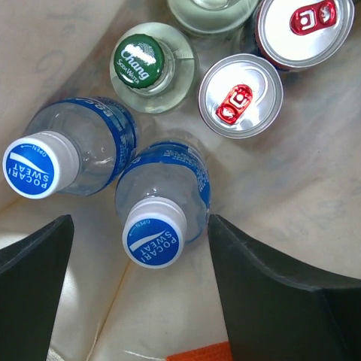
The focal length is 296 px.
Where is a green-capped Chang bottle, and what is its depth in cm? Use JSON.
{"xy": [142, 62], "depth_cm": 15.3}
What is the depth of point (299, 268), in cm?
8.0
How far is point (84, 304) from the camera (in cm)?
17.9
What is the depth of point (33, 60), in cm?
13.7
